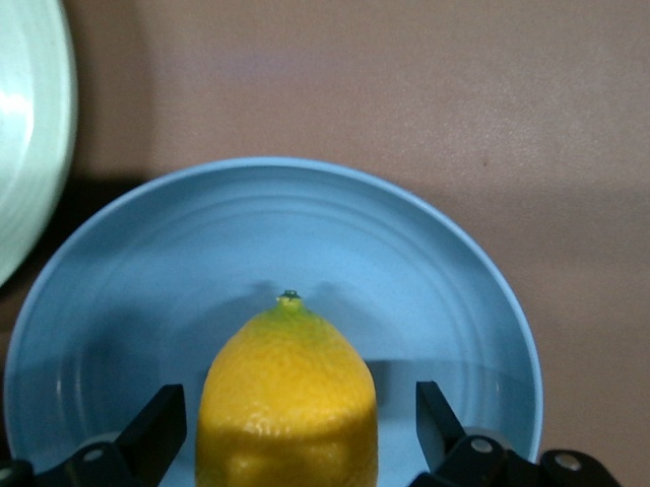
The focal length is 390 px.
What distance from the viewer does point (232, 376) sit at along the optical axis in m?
0.115

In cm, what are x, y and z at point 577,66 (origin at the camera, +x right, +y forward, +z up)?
(9.3, 14.5, 6.6)

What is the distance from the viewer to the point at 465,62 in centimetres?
14.4

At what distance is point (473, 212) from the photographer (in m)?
0.155

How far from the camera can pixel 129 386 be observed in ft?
0.524

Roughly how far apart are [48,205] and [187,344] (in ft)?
0.232

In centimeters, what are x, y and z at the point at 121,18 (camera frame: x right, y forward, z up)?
(-7.4, 14.1, 8.2)

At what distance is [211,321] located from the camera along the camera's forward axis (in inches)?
6.14

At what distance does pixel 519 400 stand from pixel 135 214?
0.153 meters

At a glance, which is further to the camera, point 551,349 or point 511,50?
point 551,349

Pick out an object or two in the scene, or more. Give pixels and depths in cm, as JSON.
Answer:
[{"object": "blue plate", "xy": [405, 255], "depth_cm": 14.5}, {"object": "lemon", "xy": [289, 397], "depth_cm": 10.8}]

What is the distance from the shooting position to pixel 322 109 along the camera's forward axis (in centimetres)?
14.7

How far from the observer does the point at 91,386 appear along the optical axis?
0.155 meters

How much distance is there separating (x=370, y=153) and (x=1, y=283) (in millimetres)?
138

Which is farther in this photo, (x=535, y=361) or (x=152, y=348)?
(x=152, y=348)

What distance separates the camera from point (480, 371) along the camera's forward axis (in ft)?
0.502
